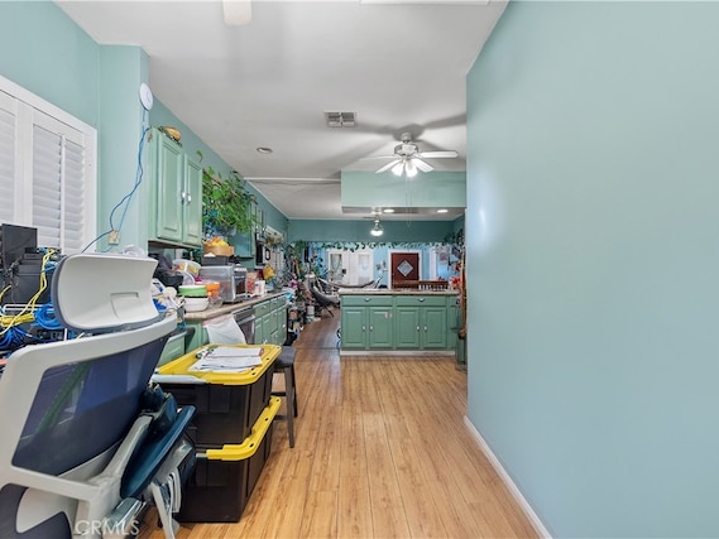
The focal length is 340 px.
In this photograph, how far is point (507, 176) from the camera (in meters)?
1.87

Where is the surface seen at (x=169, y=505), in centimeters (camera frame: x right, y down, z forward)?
(-53, 66, 94)

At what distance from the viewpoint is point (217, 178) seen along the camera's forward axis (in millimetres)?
4002

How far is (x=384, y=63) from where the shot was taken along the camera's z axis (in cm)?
237

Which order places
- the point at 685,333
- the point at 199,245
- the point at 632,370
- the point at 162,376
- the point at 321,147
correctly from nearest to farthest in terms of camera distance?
the point at 685,333, the point at 632,370, the point at 162,376, the point at 199,245, the point at 321,147

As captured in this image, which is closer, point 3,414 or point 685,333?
point 3,414

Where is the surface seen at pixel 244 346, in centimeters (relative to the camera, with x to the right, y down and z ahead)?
(-74, 49, 214)

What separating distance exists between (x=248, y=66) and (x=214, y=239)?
6.20 feet

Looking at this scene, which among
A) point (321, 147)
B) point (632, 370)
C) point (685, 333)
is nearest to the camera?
point (685, 333)

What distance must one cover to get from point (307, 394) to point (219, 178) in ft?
8.96

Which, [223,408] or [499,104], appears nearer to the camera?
[223,408]

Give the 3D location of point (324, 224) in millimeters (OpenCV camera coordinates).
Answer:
(-894, -1140, 8423)

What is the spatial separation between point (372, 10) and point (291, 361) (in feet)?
7.08

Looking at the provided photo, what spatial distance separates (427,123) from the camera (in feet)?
11.0

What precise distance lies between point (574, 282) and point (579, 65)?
0.80 meters

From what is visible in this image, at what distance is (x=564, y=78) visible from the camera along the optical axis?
53.1 inches

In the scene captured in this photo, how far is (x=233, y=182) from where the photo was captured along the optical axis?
4455 millimetres

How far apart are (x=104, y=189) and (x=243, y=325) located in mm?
1531

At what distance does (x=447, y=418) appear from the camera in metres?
2.69

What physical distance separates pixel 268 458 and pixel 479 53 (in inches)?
116

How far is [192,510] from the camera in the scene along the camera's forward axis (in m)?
1.54

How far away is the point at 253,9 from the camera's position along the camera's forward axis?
6.18 feet
